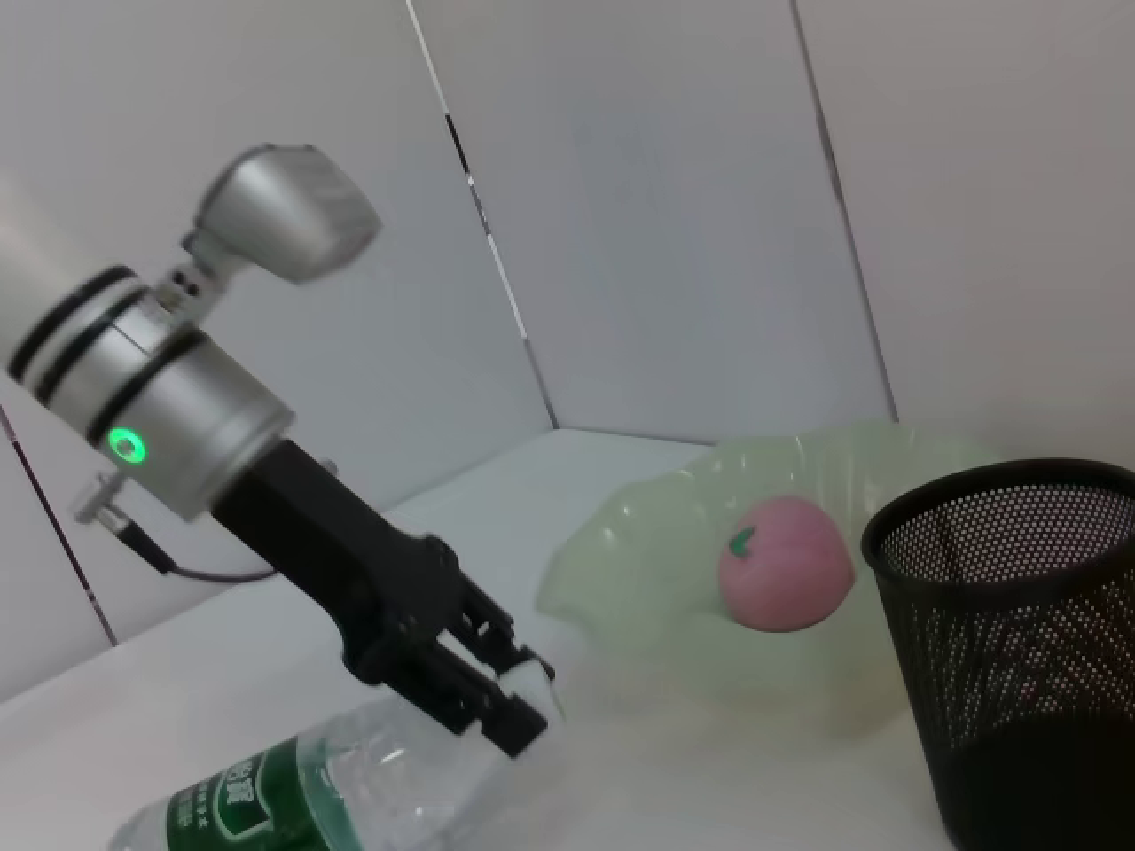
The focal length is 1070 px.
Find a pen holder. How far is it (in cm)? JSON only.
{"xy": [1011, 658], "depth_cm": 29.4}
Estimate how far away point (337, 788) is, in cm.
37.4
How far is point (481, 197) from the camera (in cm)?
88.6
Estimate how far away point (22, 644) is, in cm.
76.5
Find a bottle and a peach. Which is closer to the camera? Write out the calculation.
Bottle: at (304, 795), depth ≈ 37.1 cm
Peach: at (790, 561), depth ≈ 48.7 cm
Compare the depths: 37.1 < 48.7
Closer: bottle
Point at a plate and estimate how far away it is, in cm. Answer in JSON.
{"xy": [621, 568], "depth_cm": 53.6}
